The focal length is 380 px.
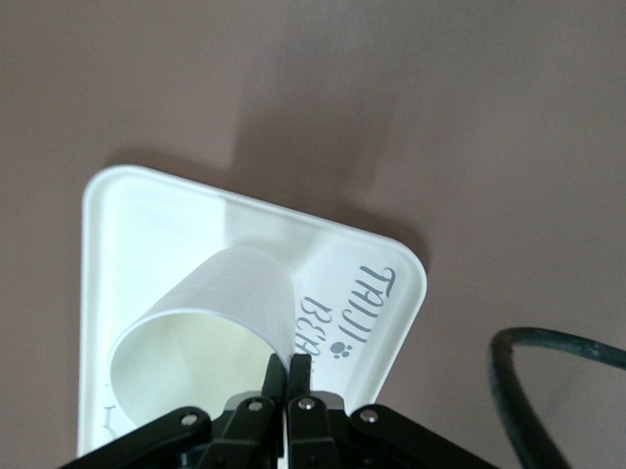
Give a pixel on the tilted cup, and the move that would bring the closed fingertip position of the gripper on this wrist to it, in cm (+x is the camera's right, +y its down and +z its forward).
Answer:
[210,327], offset (-4.5, -1.1, 3.7)

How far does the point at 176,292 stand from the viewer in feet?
0.493

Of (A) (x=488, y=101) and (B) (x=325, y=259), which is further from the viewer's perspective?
(B) (x=325, y=259)

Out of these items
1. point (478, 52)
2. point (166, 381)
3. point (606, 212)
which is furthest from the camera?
point (606, 212)

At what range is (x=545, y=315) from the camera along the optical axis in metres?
0.253

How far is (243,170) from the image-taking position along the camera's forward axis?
0.232 metres

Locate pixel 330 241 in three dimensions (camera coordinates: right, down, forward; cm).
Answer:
(0.9, 0.4, 24.2)

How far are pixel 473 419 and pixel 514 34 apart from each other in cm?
26.9

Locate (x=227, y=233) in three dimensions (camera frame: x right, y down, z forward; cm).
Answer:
(-5.7, -0.2, 24.6)

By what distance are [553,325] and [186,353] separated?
236 mm

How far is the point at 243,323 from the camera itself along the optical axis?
0.445ft

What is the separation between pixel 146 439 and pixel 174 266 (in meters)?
0.170

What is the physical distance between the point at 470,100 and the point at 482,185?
1.94 inches

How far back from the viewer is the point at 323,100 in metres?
0.212

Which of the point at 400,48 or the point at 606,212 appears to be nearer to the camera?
the point at 400,48

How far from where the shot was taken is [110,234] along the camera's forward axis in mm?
252

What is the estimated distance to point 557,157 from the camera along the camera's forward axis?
212 mm

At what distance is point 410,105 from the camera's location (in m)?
0.208
